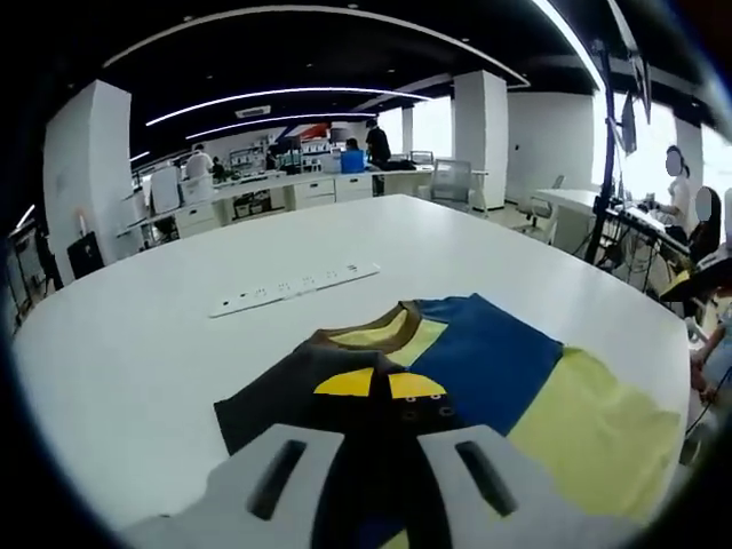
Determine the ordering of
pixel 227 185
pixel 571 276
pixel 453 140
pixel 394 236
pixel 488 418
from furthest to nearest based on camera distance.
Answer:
pixel 453 140, pixel 227 185, pixel 394 236, pixel 571 276, pixel 488 418

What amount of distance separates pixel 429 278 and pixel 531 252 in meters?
0.294

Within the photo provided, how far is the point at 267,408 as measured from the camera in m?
0.181

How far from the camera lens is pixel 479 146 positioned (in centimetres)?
360.5

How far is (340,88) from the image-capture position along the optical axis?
13.420ft

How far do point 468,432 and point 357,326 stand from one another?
0.243m

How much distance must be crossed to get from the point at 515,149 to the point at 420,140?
243.8cm

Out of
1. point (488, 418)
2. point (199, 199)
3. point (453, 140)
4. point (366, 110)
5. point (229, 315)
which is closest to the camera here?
point (488, 418)

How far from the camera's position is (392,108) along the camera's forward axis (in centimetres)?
585.4

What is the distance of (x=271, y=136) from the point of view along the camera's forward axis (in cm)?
557.9

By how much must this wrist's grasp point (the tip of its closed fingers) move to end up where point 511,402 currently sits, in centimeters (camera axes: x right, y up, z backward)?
(12.9, -7.3, -5.1)

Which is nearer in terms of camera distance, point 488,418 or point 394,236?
point 488,418

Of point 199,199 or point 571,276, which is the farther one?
point 199,199

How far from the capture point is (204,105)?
298.3cm

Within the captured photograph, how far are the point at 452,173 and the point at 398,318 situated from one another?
279.8cm

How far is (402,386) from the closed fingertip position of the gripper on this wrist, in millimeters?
31

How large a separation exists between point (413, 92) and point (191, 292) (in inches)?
248.54

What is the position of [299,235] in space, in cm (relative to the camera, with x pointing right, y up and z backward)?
(-20.8, 9.4, -62.1)

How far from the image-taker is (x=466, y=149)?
389.0 centimetres

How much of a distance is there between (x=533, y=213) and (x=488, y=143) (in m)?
1.805

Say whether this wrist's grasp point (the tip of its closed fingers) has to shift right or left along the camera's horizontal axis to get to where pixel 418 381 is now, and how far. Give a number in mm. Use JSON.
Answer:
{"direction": "right", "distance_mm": 21}

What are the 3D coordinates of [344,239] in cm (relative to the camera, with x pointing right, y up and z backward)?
(-7.6, 7.3, -57.2)

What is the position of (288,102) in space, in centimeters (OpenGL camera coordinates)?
(-232.4, 443.2, -495.9)

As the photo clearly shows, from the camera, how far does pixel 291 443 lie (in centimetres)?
5.7

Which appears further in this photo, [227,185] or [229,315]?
[227,185]

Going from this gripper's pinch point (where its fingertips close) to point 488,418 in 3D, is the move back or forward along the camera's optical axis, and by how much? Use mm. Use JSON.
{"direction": "forward", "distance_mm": 41}

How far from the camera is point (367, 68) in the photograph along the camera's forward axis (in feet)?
11.318
